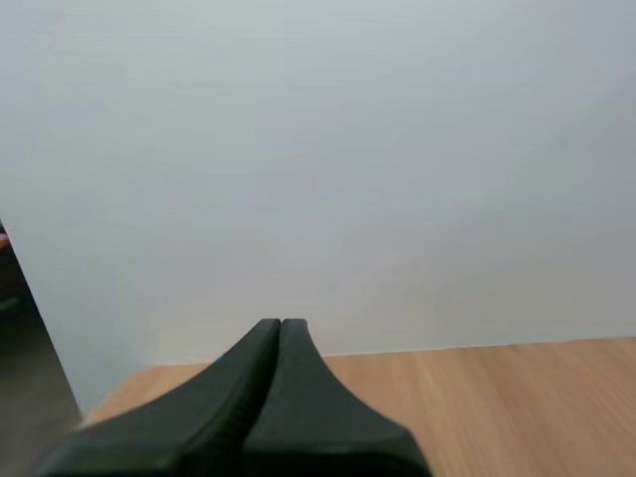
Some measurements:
(1) Distance of pixel column 144, row 156 from the lens?
Solution: Approximately 46.7 cm.
(2) Identify whichever of pixel column 553, row 303 and pixel column 502, row 395 lies farther from the camera.
Solution: Probably pixel column 553, row 303.
(3) the depth at pixel column 388, row 101?
Solution: The depth is 43.5 cm.
(4) I'd like the distance from the camera to pixel column 107, row 325.
Solution: Close to 55.4 cm.
(5) Is distance camera to pixel column 616, row 339 smaller than 90 cm? Return a boolean.
Solution: true
